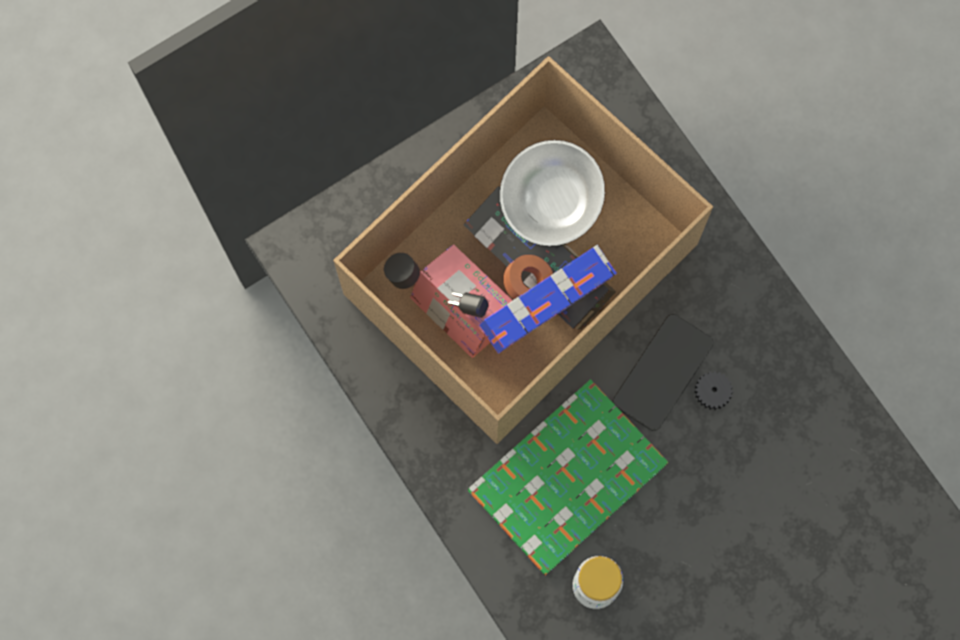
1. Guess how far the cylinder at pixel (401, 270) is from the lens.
Seen from the camera, the cylinder at pixel (401, 270) lies at a depth of 231 cm.
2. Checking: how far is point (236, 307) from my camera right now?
The camera's distance to point (236, 307) comes out to 336 cm.
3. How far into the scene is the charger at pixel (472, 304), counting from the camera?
The charger at pixel (472, 304) sits 228 cm from the camera.
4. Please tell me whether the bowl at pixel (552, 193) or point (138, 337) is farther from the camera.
Between the bowl at pixel (552, 193) and point (138, 337), the more distant from the lens is point (138, 337).
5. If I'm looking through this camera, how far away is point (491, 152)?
Point (491, 152) lies at roughly 244 cm from the camera.
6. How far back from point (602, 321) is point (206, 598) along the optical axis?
How much farther point (206, 598) is than point (602, 321) from the camera: 96 cm.
